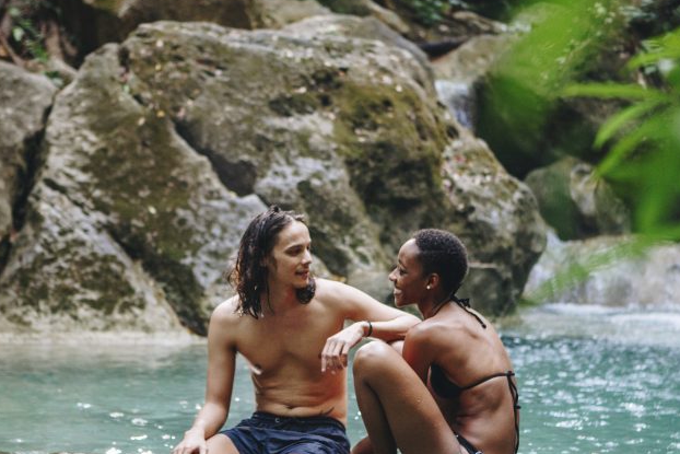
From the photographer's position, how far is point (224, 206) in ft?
34.6

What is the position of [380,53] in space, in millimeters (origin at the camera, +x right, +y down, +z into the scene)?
(465, -1972, 12192)

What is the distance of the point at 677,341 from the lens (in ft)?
34.3

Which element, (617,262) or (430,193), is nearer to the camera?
(617,262)

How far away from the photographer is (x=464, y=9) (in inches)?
722

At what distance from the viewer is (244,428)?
15.2 feet

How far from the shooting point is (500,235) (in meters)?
11.8

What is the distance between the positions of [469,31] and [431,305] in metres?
15.5

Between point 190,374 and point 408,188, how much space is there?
404 cm

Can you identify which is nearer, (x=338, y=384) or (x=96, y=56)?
(x=338, y=384)

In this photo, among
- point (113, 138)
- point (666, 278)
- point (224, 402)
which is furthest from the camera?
point (666, 278)

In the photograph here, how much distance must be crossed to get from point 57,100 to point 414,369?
24.8 feet

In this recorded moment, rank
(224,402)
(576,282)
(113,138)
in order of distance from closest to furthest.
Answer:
(576,282), (224,402), (113,138)

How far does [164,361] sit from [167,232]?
1853 millimetres

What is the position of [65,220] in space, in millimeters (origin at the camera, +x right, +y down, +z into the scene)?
(-2595, -62, 10144)

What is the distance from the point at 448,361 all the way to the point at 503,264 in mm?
7748

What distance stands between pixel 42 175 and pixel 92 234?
2.46 ft

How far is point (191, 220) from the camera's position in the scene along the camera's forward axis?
10421 millimetres

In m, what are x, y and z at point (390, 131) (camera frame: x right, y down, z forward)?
(0.55, -1.02, 11.53)

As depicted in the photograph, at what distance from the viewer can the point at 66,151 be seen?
10423 mm

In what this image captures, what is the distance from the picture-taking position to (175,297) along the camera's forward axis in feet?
33.7

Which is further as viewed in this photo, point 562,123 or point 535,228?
point 535,228

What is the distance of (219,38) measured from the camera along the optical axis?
37.9ft
